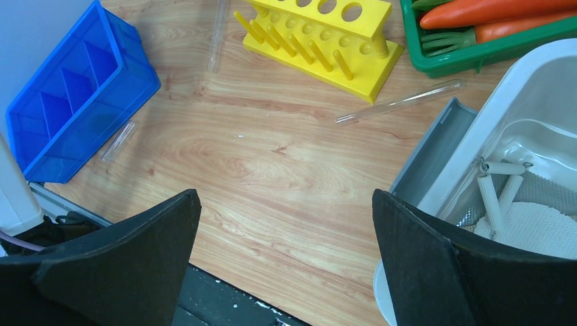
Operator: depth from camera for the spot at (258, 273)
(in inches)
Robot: About 15.7 in from the camera.
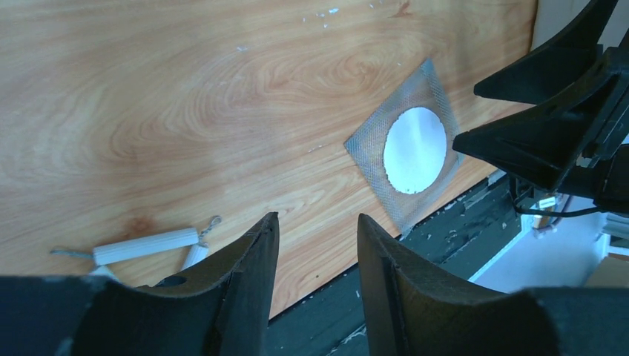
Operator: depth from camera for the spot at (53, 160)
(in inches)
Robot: About 6.4 in from the camera.
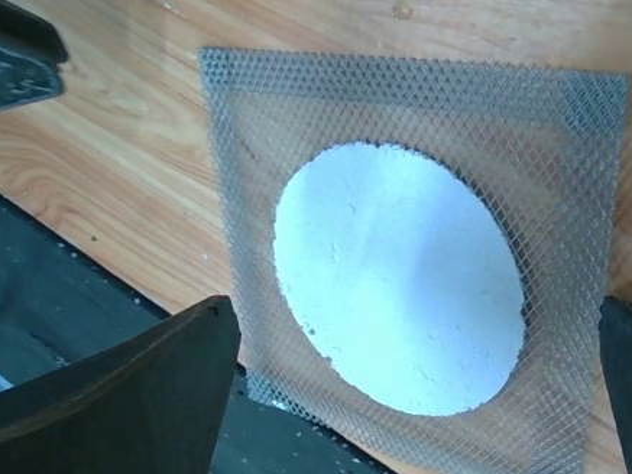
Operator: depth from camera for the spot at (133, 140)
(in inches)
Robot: About 8.9 in from the camera.
